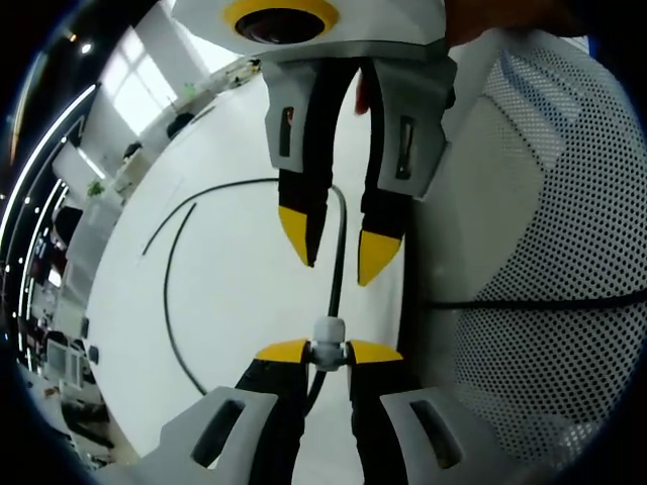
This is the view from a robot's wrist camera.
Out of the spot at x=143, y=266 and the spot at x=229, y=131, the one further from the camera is the spot at x=229, y=131.
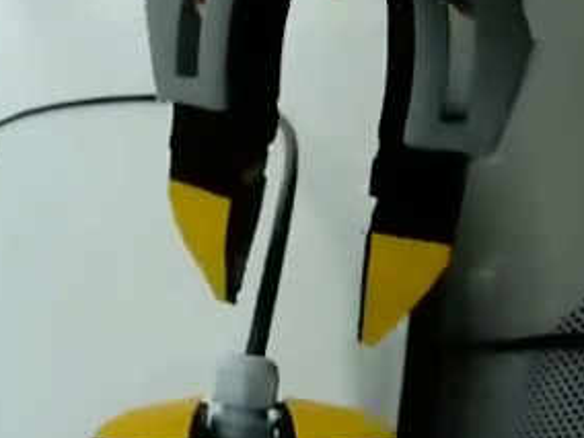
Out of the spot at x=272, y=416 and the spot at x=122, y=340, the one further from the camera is the spot at x=122, y=340.
